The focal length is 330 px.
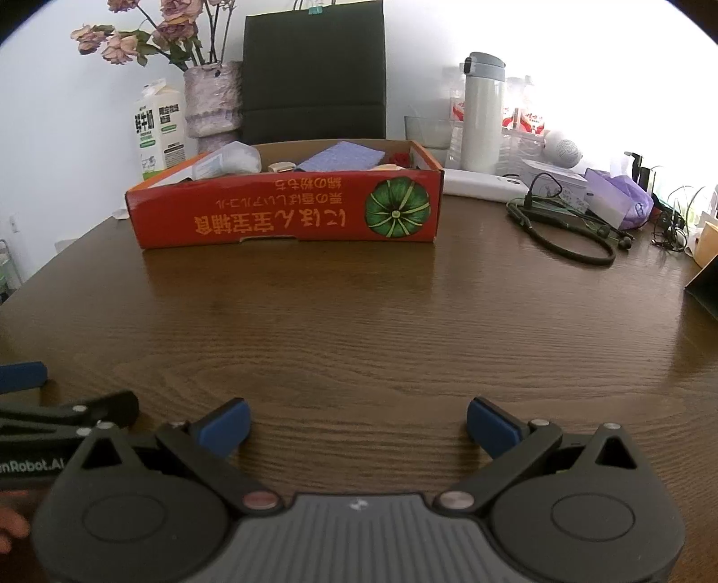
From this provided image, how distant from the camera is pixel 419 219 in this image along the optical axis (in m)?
0.29

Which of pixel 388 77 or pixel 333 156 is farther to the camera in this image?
pixel 388 77

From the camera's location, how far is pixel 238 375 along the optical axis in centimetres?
17.7

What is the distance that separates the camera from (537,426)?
0.09 metres

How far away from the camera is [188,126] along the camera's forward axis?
1.630 ft

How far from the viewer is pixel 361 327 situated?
0.686ft

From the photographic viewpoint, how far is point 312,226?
296 millimetres

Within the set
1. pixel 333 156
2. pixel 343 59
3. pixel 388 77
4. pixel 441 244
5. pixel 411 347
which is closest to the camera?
pixel 411 347

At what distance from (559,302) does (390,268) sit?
143 millimetres

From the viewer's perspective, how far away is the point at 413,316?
8.58 inches

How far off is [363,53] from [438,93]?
0.18 meters

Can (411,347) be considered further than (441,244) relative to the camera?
No

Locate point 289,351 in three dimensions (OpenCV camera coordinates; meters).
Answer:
(-0.041, 0.017, 0.192)

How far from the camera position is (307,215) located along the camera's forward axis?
289mm

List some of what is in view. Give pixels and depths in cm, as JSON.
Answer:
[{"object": "white flask", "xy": [483, 112], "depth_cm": 41.2}, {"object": "dark chair", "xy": [314, 72], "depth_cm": 43.2}]

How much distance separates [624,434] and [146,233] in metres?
0.41

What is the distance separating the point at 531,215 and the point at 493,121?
0.585 feet

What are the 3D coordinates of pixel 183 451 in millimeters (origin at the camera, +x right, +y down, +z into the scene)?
(-43, 31, 69)
